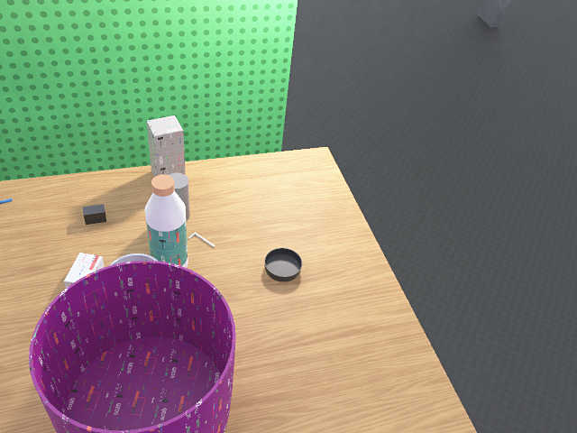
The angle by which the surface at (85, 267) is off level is 0 degrees.
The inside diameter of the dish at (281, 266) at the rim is 57 millimetres.
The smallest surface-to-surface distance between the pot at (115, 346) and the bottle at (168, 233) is 103 millimetres.
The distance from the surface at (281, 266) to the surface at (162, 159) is 277 millimetres.
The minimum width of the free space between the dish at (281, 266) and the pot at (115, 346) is 159 millimetres.
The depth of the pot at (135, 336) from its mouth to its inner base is 154 millimetres.
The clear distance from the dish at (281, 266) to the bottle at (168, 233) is 119 millimetres.
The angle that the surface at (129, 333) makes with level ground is 87 degrees.
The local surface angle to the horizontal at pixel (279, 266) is 0 degrees.
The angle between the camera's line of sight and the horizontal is 45 degrees.
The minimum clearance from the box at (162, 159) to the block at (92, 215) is 106 millimetres.
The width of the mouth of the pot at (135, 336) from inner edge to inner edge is 204 millimetres.
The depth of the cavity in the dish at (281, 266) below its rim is 13 millimetres.
